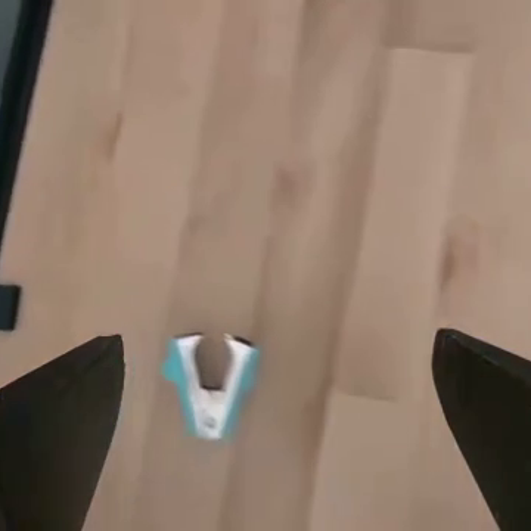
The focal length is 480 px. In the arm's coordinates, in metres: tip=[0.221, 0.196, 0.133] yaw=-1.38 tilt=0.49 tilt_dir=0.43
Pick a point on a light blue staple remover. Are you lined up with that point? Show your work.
Light blue staple remover: pixel (210, 406)
Spot straight below the gripper: (293, 334)
Offset right in the picture ~ -0.041 m
Offset up in the picture ~ -0.035 m
Picture right, in the arm's axes = (cos(yaw), sin(yaw)) = (cos(-1.38), sin(-1.38)) = (0.190, -0.982)
Picture up, in the arm's axes = (-sin(yaw), cos(yaw)) = (0.982, 0.190)
Move = offset right * picture right + offset up * picture up = -0.041 * (0.190, -0.982) + (-0.035) * (0.982, 0.190) = (-0.042, 0.034) m
Target = tip + move = (0.221, 0.196) + (-0.042, 0.034) = (0.179, 0.230) m
Distance to move = sqrt((-0.042)**2 + 0.034**2) = 0.054 m
Lined up (within 0.02 m)? 0.054 >= 0.02, so no
